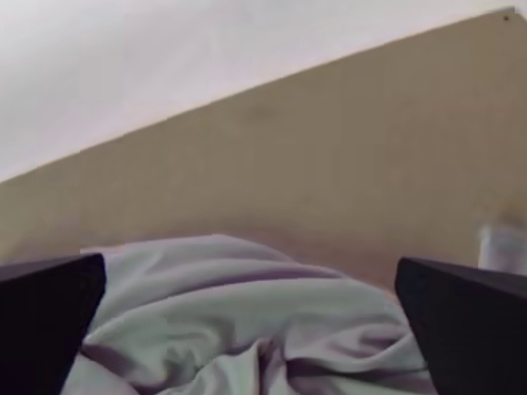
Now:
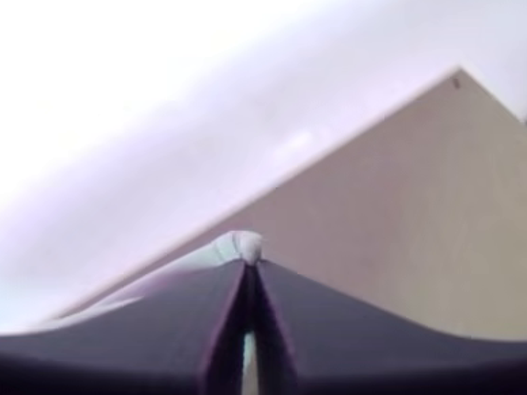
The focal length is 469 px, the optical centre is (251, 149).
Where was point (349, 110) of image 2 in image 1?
[391, 23]
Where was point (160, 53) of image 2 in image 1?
out of view
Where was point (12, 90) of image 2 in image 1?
out of view
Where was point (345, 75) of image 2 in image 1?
out of view
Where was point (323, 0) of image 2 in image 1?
out of view
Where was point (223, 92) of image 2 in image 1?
out of view
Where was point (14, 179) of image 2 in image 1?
out of view
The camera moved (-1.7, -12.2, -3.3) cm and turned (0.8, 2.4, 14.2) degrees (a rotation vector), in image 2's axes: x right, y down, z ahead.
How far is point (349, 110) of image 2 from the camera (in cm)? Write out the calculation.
Same point in image 1: (391, 23)
Lens distortion: too large to triangulate
Estimated depth ≈ 53.8 cm
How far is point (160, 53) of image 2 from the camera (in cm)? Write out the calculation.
Same point in image 1: out of view, so can't triangulate
Estimated depth ≈ 40.5 cm
